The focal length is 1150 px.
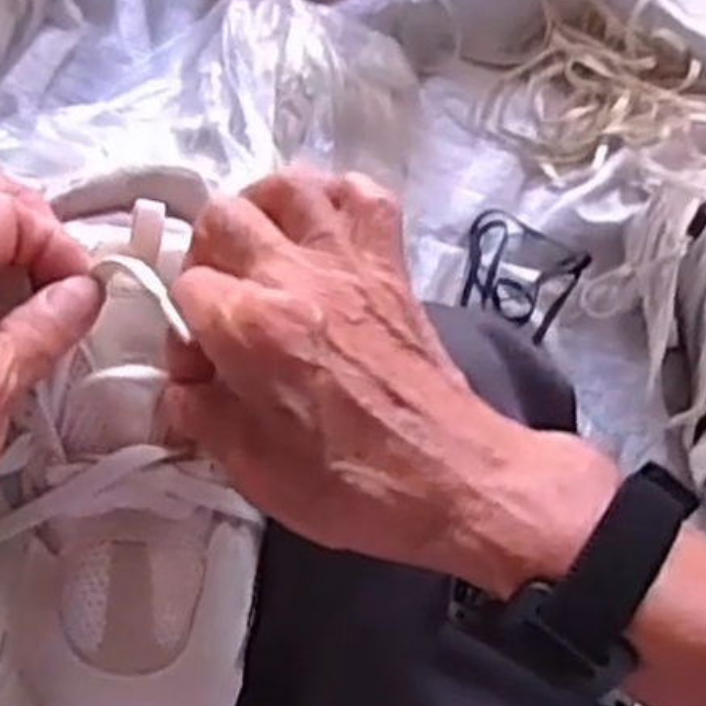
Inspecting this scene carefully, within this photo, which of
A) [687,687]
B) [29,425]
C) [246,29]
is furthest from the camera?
[246,29]

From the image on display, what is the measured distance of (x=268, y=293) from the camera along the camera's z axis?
1.115ft

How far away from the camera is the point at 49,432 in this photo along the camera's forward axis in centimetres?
39.5

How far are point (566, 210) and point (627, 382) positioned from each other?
0.160m

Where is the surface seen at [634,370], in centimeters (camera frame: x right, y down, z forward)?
(24.5, 1.6, 103.3)

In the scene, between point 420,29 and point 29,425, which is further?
point 420,29

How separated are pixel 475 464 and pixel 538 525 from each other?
0.026 m

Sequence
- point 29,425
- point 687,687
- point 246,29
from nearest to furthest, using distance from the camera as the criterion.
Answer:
point 687,687, point 29,425, point 246,29

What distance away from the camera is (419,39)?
3.613 ft

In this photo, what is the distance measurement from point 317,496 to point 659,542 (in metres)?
0.097

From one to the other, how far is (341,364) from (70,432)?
0.117 meters

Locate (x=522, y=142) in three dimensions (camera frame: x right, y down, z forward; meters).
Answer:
(0.155, -0.194, 1.086)

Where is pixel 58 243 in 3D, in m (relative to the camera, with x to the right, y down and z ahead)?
(-0.100, -0.037, 0.382)

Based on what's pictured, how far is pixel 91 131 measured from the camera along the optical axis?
0.904 metres

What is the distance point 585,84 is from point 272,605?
78.2 cm

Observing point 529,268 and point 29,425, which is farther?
point 529,268

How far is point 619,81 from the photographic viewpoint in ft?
3.601

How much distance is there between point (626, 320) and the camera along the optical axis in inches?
41.02

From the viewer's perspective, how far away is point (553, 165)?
1075 millimetres

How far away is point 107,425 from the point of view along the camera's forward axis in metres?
0.400

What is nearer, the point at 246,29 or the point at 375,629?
the point at 375,629

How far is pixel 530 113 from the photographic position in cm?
109.3

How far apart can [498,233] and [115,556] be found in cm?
70.8
